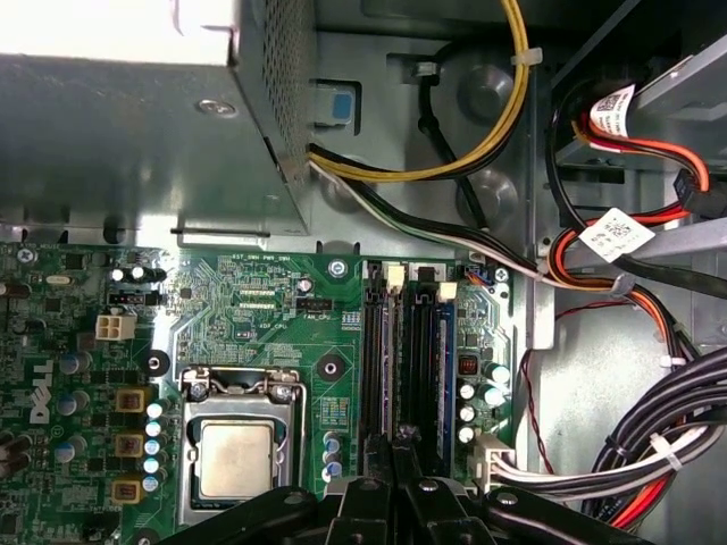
From the viewpoint of this photo, the silver processor socket at <235, 454> is 7.3 inches away.
Looking through the camera, point <215, 237> is about 7.8 inches away.
Judging by eye, point <106, 363> is 7.5 inches from the camera.
The estimated distance from point <228, 313> to the silver processor socket at <235, 454> is 2.3 inches.
The distance from the camera to point <439, 397> is 7.0 inches.
Of point <401, 477> and point <178, 98>, the one with the larger depth is point <401, 477>.
A straight line from point <401, 477> to point <424, 372> would be 2.9 inches long.
distance from point <106, 363> to point <215, 237> is roughly 2.8 inches
